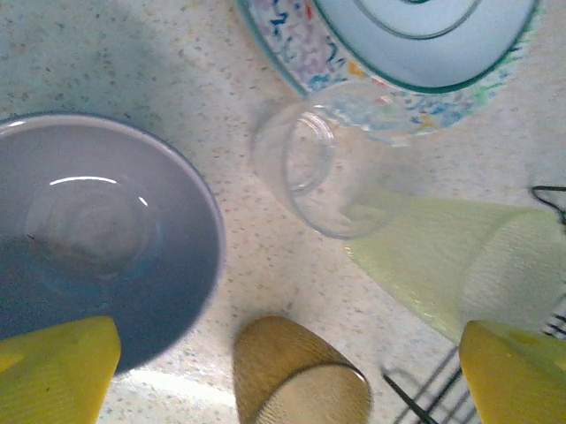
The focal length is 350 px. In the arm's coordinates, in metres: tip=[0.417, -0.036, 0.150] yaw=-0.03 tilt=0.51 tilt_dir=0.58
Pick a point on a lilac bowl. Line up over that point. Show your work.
Lilac bowl: at (97, 238)
Going straight down, the gripper lands at: (224, 261)
Offset right in the picture ≈ -0.056 m
Offset up in the picture ≈ -0.001 m
Picture right, in the arm's axes = (cos(yaw), sin(yaw)) = (cos(-0.03), sin(-0.03)) = (1.000, -0.030)
Picture up, in the arm's axes = (-sin(yaw), cos(yaw)) = (0.030, 1.000)
Move = offset right × picture right + offset up × picture up = -0.056 × (1.000, -0.030) + (-0.001) × (0.030, 1.000) = (-0.056, 0.001) m
Target = tip + move = (0.417, -0.036) + (-0.056, 0.001) = (0.361, -0.035) m
Length of the move = √((-0.056)² + 0.001²) = 0.056 m
Lined up before moving (within 0.02 m)? 0.056 ≥ 0.02, so no
